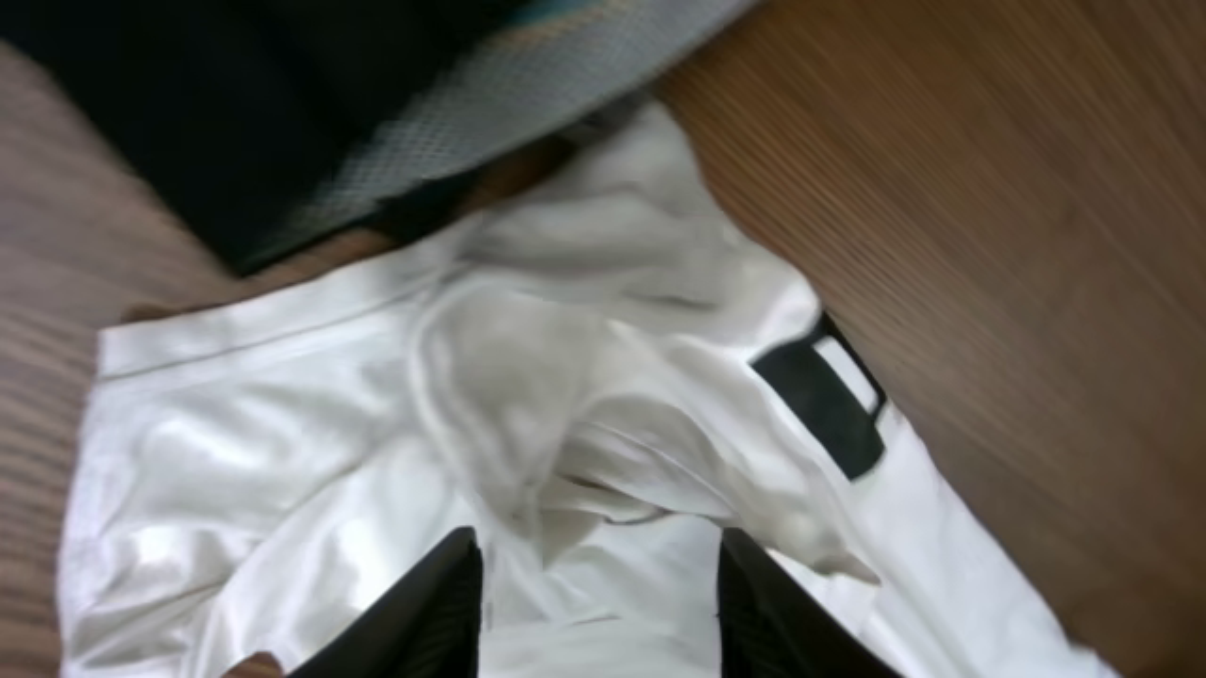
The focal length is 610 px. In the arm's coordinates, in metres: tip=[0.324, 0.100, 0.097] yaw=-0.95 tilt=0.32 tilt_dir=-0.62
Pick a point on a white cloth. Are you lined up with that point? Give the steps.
White cloth: pixel (500, 385)
Where the gripper would land: (501, 338)
Gap right in the image ≈ 0.000 m
Gap up in the image ≈ -0.014 m
Image right, in the arm's axes = (cos(yaw), sin(yaw)) = (cos(-0.95), sin(-0.95)) = (0.582, -0.813)
Image up, in the arm's axes = (-sin(yaw), cos(yaw)) = (0.813, 0.582)
Move = gap right × image right + gap up × image up = 0.000 × (0.582, -0.813) + (-0.014) × (0.813, 0.582) = (-0.011, -0.008) m
Goal = tip + move = (0.324, 0.100) + (-0.011, -0.008) = (0.313, 0.092) m
Distance to move = √((-0.011)² + (-0.008)²) = 0.014 m
Lined up (within 0.02 m)? 0.014 < 0.02, so yes
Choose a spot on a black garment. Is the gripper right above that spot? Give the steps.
Black garment: pixel (232, 91)
Where the gripper would land: (501, 338)
Gap right in the image ≈ -0.038 m
Gap up in the image ≈ 0.067 m
Image right, in the arm's axes = (cos(yaw), sin(yaw)) = (cos(-0.95), sin(-0.95)) = (0.582, -0.813)
Image up, in the arm's axes = (-sin(yaw), cos(yaw)) = (0.813, 0.582)
Move = gap right × image right + gap up × image up = -0.038 × (0.582, -0.813) + 0.067 × (0.813, 0.582) = (0.032, 0.070) m
Goal = tip + move = (0.324, 0.100) + (0.032, 0.070) = (0.356, 0.170) m
Distance to move = √(0.032² + 0.070²) = 0.077 m
Lined up (within 0.02 m)? 0.077 ≥ 0.02, so no
